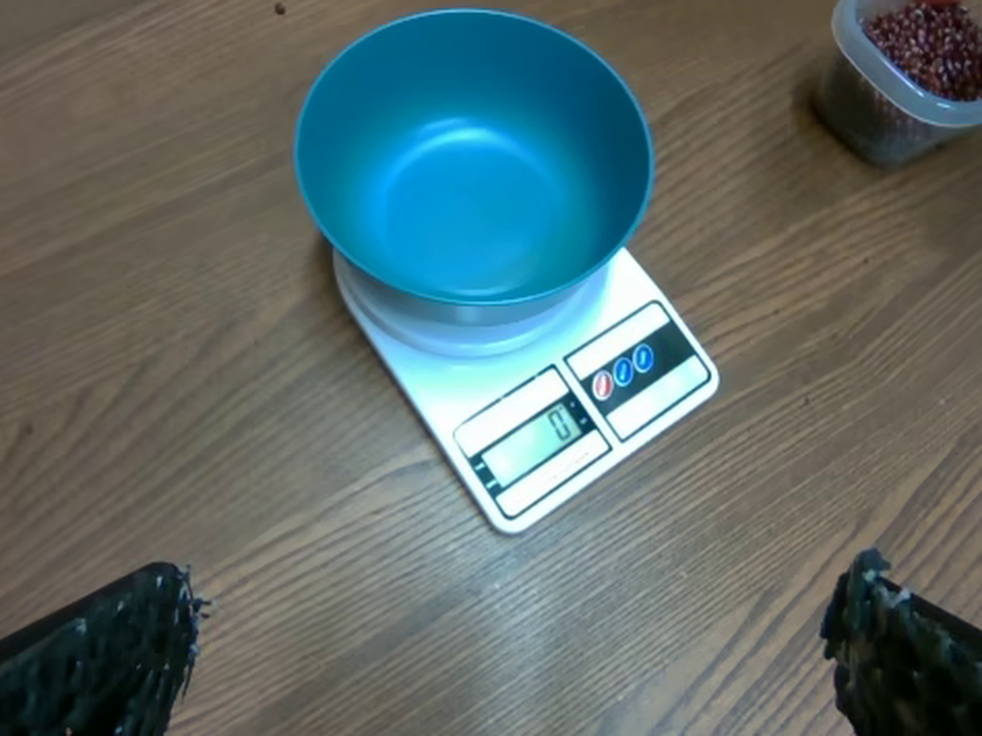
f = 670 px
left or right to line up w/ the display at (548, 433)? Answer: Right
How far forward of the tool tip is the display at (548, 433), along the tool axis? In inches, please. Answer: Approximately 9.0 inches
